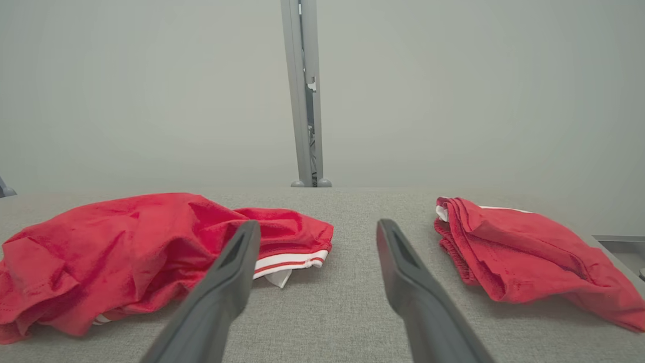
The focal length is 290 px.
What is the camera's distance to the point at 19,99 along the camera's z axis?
0.76 m

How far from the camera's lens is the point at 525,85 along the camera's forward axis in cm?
66.1

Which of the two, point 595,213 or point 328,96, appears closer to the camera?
point 328,96

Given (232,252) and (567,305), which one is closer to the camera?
(232,252)

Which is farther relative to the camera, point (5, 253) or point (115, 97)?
point (115, 97)

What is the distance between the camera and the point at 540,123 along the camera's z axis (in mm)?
693

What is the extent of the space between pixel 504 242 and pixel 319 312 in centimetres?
17.6

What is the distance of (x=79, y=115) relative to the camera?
2.515 ft

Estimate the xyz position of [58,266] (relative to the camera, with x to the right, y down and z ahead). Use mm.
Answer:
(-217, 70, 223)

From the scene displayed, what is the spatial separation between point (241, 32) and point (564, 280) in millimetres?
700

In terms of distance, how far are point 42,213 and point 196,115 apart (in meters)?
0.39

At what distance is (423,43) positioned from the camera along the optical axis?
64.4 centimetres

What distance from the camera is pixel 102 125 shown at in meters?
0.78

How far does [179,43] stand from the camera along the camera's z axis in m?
0.67

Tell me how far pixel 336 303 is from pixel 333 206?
18.2 centimetres

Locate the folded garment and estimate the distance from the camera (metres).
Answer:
(526, 251), 0.252 metres

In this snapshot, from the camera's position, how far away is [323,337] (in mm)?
230

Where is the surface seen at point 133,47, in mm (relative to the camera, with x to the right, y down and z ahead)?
(-445, -315, 684)
